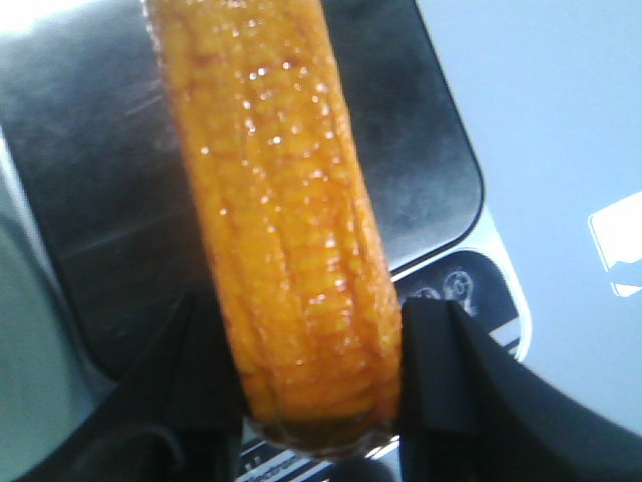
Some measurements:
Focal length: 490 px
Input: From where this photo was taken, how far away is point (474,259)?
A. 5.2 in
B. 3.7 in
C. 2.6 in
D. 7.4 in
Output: D
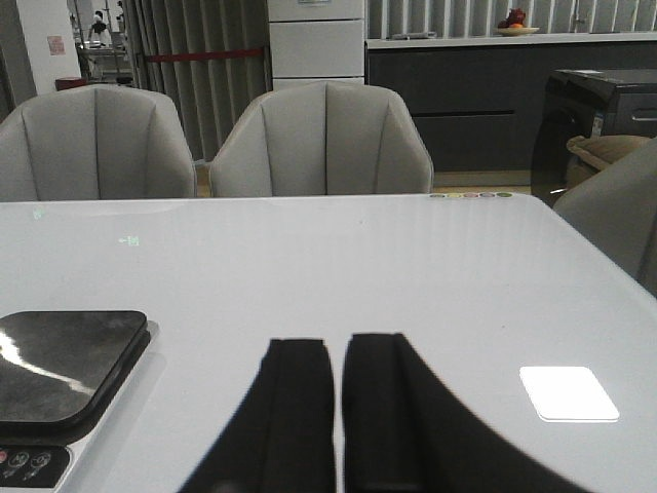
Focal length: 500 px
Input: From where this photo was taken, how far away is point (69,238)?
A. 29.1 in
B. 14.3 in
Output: A
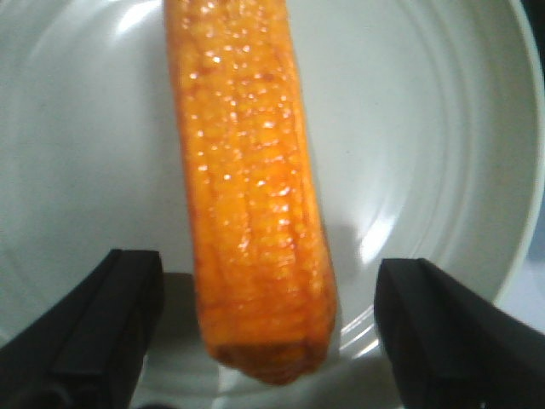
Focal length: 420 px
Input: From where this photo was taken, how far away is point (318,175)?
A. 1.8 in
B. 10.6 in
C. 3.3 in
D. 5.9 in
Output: D
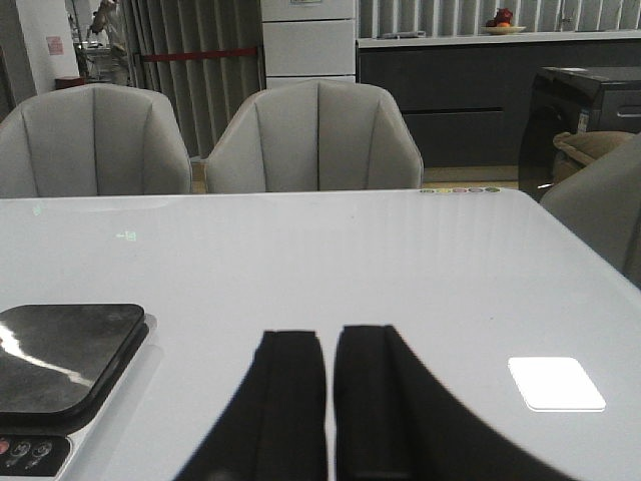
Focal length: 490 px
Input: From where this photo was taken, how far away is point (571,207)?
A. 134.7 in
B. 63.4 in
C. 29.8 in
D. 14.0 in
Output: C
